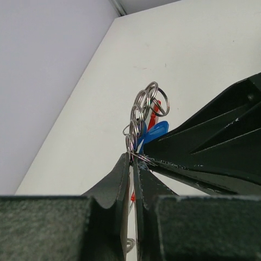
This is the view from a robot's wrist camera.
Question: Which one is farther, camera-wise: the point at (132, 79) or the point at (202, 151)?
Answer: the point at (132, 79)

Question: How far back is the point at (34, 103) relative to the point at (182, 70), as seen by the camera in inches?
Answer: 5.1 in

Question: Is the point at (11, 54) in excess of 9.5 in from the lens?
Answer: yes

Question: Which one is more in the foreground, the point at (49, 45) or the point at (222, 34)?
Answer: the point at (222, 34)

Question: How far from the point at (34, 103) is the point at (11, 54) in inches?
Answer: 5.9 in

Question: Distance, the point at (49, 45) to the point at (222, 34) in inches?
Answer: 20.1 in

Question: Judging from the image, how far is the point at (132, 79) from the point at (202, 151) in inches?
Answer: 21.0 in

